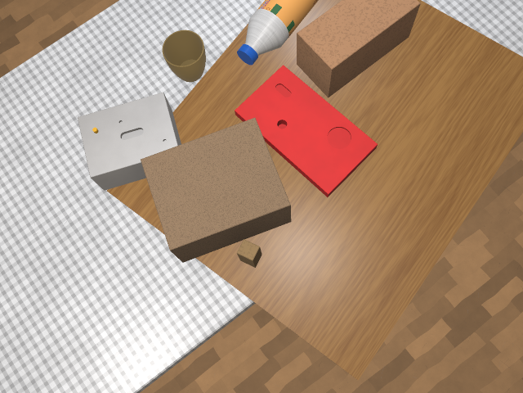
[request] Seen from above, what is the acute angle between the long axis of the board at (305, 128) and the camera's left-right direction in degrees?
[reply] Approx. 45 deg.
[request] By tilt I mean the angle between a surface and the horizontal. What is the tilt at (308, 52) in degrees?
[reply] Approx. 90 deg.
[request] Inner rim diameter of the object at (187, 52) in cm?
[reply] Approx. 5.7 cm.
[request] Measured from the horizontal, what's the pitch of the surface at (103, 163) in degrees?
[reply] Approx. 0 deg.
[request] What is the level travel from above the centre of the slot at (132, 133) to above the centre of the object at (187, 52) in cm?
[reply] Approx. 14.5 cm.
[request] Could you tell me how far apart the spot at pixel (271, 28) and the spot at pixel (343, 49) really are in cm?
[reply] Approx. 11.6 cm.
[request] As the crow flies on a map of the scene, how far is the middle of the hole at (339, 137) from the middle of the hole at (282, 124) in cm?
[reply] Approx. 8.4 cm.
